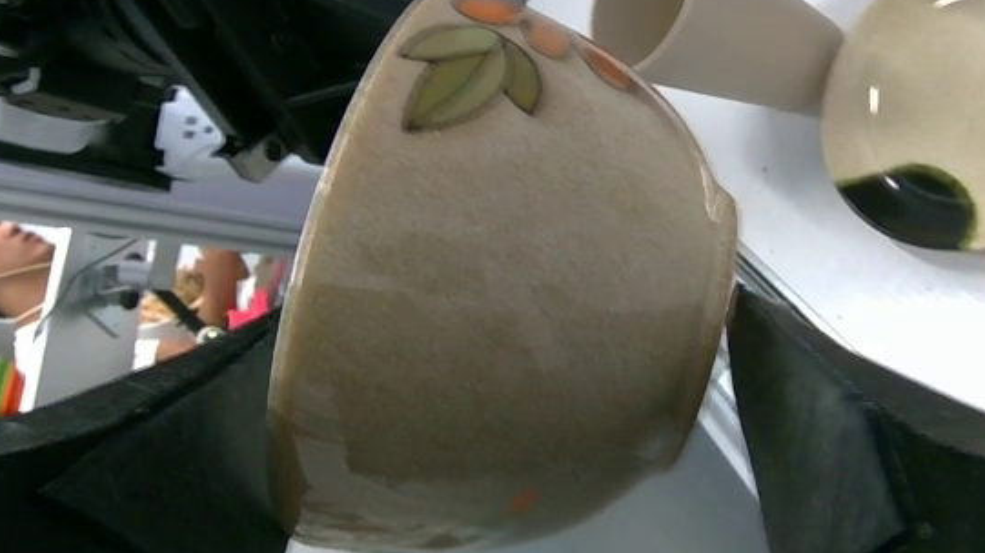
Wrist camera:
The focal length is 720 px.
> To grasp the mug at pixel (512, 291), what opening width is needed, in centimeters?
6.5
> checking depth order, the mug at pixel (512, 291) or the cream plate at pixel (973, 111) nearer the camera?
mug
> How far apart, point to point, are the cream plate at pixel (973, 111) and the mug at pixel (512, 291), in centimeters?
32.1
